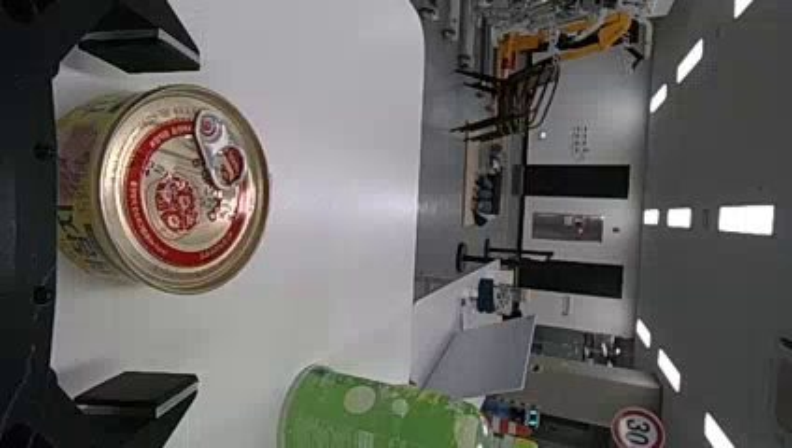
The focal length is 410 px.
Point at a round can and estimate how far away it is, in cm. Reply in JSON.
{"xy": [161, 228], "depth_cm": 13.9}
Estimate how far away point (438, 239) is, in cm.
379.8
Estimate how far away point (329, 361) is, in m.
0.31
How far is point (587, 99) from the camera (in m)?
6.71
